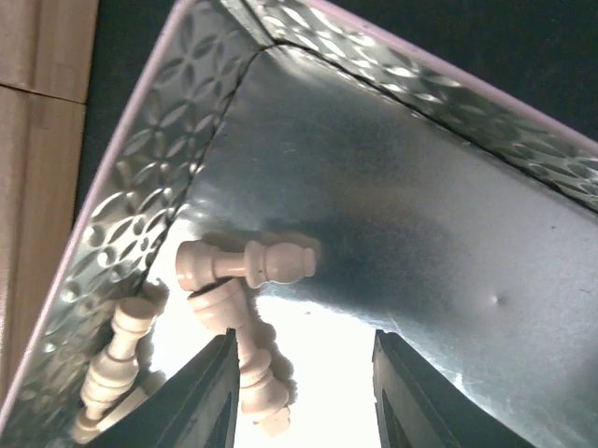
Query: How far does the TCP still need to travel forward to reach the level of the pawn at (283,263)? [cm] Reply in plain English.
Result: Approximately 2.3 centimetres.
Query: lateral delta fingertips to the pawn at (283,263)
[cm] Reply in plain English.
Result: Just about 0.7 centimetres left.
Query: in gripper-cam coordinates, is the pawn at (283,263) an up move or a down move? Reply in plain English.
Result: Up, in its own frame.
